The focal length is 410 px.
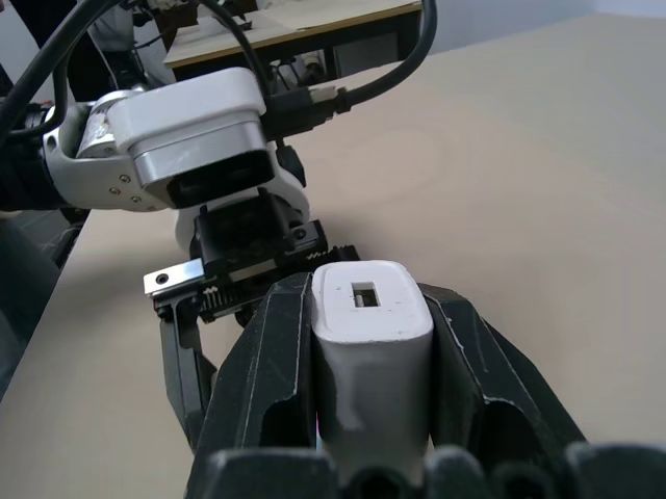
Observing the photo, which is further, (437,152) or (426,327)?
(437,152)

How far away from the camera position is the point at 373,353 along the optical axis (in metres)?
0.07

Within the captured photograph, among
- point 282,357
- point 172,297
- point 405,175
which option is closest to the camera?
point 282,357

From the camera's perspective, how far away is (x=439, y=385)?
7.1 centimetres

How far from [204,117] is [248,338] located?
0.08 m

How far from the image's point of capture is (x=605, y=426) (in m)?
0.15

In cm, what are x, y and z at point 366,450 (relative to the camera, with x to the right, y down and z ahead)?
(0.7, 3.7, 7.6)

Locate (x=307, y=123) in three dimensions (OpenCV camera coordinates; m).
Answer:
(-0.008, -0.050, 0.161)

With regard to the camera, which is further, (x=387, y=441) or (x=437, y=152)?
(x=437, y=152)

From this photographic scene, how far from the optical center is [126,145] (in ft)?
0.39

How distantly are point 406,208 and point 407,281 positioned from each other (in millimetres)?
223

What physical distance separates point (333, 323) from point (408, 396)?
18 millimetres

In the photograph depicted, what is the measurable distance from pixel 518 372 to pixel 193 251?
0.15m

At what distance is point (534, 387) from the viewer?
0.06m

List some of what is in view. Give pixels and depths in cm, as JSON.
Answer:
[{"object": "small white rectangular charger block", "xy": [366, 355], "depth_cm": 6.9}]

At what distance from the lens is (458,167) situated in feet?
1.11

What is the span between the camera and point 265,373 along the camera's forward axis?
0.198 ft

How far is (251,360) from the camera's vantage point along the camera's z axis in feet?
0.21
